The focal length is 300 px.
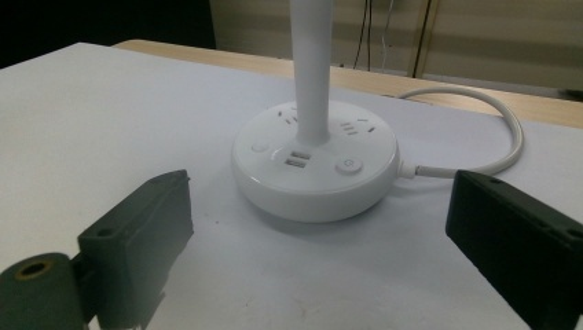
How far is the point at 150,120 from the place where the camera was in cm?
30.3

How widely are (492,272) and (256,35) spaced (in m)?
1.65

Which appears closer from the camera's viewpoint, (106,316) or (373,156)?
(106,316)

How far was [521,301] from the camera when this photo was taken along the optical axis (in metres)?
0.07

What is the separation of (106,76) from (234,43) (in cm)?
134.4

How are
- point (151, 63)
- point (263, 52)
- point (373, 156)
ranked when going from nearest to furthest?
1. point (373, 156)
2. point (151, 63)
3. point (263, 52)

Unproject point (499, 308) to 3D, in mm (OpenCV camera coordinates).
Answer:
(99, 68, 141)

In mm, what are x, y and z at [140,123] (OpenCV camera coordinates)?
(-151, -42, 299)

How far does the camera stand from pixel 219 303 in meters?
0.15

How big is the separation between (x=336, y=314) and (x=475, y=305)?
67 millimetres

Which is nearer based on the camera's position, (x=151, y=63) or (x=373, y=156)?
(x=373, y=156)

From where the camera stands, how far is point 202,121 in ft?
0.97

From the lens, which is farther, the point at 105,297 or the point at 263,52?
the point at 263,52

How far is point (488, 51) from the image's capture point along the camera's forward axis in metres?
1.21

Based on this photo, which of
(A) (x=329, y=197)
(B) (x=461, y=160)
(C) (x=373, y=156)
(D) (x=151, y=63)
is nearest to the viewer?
(A) (x=329, y=197)

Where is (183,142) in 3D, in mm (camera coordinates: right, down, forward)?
(-97, -20, 268)

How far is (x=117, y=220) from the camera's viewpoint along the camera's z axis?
6.6 centimetres

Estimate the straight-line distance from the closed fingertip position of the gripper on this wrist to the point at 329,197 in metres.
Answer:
0.06

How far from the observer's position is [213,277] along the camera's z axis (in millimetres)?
164

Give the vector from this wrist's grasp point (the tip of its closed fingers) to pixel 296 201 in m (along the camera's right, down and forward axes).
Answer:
(-0.006, 0.015, 0.060)

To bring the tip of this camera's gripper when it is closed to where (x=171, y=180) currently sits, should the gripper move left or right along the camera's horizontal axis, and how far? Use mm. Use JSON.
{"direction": "left", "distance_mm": 43}

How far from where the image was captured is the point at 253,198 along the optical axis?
0.19 meters

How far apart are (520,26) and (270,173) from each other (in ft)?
4.54

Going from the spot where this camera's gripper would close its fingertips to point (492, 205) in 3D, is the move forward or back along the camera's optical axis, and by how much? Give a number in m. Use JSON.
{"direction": "back", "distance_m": 0.034}

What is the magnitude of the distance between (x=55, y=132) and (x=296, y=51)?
270 mm

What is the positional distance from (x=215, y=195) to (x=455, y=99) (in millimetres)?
273

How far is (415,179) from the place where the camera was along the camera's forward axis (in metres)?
0.21
